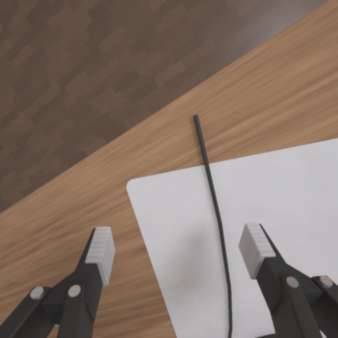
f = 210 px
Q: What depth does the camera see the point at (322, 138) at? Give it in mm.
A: 138 mm
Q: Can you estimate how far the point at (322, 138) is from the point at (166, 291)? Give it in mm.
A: 191 mm
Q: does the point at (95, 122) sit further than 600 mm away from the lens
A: yes
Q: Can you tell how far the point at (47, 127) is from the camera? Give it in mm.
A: 987 mm
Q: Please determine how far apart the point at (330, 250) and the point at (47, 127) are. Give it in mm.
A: 1118 mm
